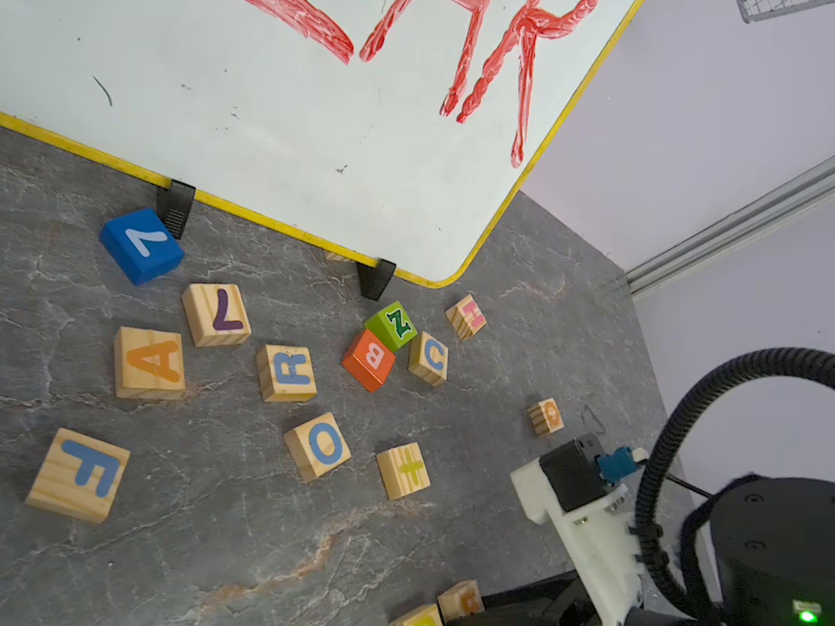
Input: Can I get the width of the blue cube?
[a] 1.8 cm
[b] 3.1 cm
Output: b
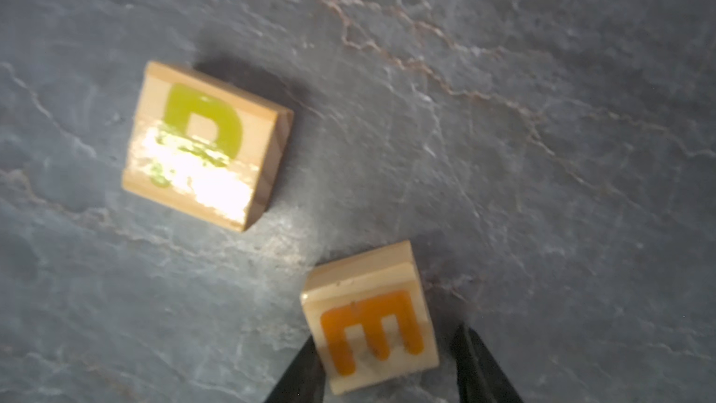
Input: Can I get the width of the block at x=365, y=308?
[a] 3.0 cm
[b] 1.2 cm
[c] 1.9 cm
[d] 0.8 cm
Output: a
